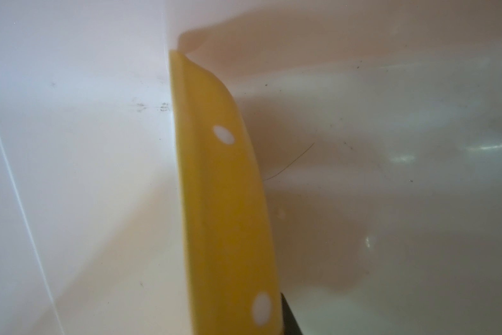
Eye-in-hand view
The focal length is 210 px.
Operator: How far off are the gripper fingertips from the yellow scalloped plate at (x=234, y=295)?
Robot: Approx. 36 mm.
